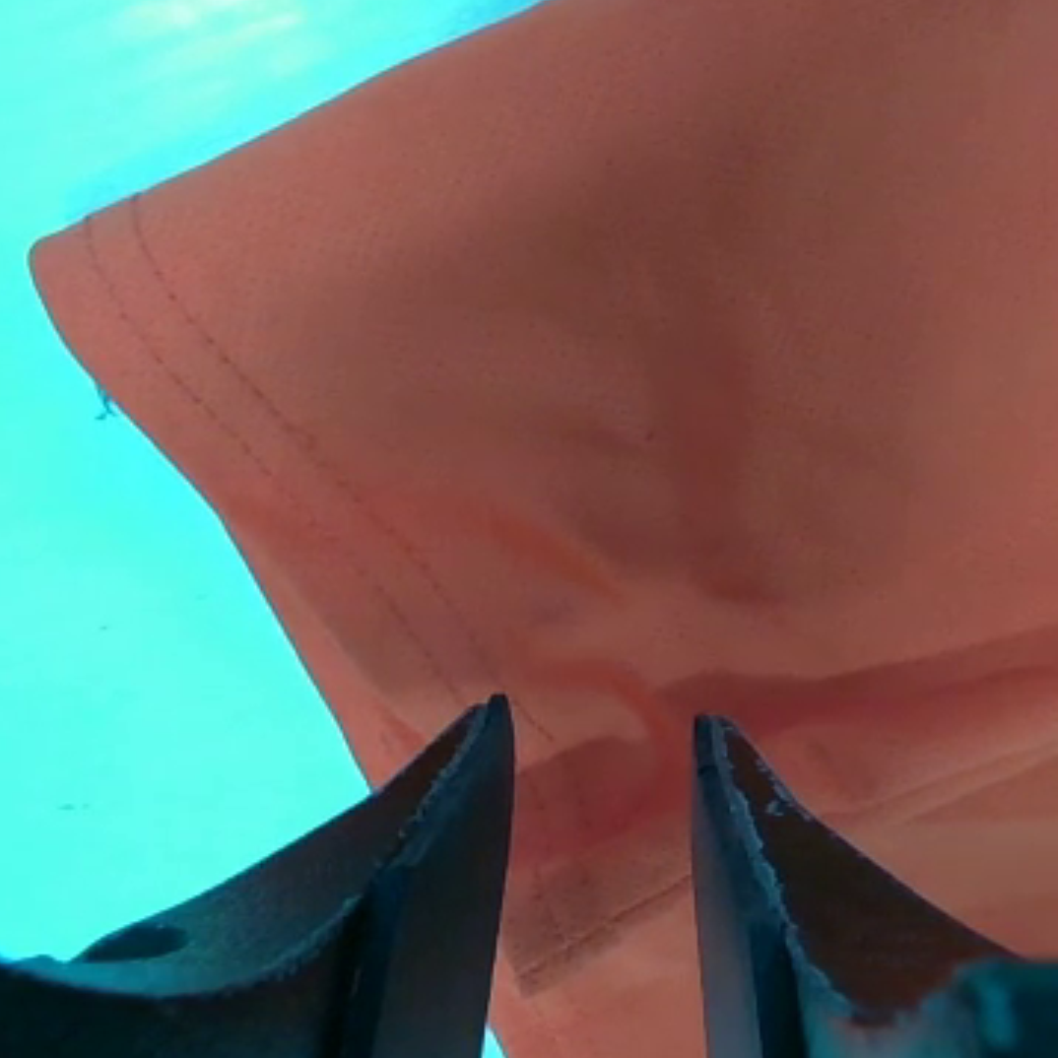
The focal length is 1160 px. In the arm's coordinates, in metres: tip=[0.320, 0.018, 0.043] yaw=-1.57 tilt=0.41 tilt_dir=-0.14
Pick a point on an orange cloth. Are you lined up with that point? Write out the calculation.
Orange cloth: pixel (976, 338)
Spot straight below the gripper: (597, 625)
Gap right in the image: about 0.052 m
Gap up in the image: about 0.043 m
Image right, in the arm's axes = (cos(yaw), sin(yaw)) = (cos(-1.57), sin(-1.57)) = (0.001, -1.000)
Image up, in the arm's axes = (-sin(yaw), cos(yaw)) = (1.000, 0.001)
Move = gap right * image right + gap up * image up = 0.052 * (0.001, -1.000) + 0.043 * (1.000, 0.001) = (0.043, -0.052) m
Goal = tip + move = (0.320, 0.018) + (0.043, -0.052) = (0.363, -0.034) m
Length of the move = sqrt(0.043^2 + (-0.052)^2) = 0.067 m
Lined up (within 0.02 m)? 0.067 >= 0.02, so no
